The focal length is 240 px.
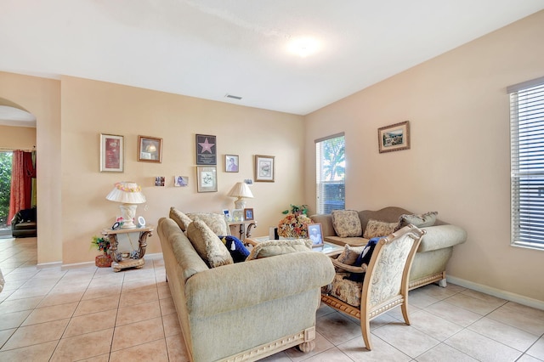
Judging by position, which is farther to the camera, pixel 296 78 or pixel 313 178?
pixel 313 178

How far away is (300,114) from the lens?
557 cm

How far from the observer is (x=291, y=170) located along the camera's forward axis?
18.0ft

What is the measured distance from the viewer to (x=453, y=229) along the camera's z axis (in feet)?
9.02

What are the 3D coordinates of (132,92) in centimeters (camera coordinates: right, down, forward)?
(-231, -147, 396)

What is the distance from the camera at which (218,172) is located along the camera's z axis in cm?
463

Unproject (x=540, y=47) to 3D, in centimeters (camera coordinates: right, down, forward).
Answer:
(264, -132, 237)

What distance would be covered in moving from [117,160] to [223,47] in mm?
2499

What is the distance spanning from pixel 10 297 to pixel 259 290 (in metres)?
3.19

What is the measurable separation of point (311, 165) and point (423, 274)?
3177 millimetres

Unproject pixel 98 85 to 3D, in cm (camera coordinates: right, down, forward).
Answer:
(-272, -150, 376)

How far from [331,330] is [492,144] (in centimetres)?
264

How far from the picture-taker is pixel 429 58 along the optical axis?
3172 millimetres

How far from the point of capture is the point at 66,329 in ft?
6.86

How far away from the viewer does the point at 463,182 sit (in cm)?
291

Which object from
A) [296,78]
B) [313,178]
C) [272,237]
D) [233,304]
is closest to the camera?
[233,304]

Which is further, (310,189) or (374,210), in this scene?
(310,189)

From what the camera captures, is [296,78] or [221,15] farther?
[296,78]

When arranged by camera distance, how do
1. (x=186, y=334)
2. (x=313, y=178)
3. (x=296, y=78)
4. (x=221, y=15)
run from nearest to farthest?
(x=186, y=334) → (x=221, y=15) → (x=296, y=78) → (x=313, y=178)

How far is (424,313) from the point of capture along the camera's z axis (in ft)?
7.59

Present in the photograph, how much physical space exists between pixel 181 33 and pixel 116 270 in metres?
3.27

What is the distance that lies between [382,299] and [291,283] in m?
0.94

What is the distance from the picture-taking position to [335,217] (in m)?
3.93
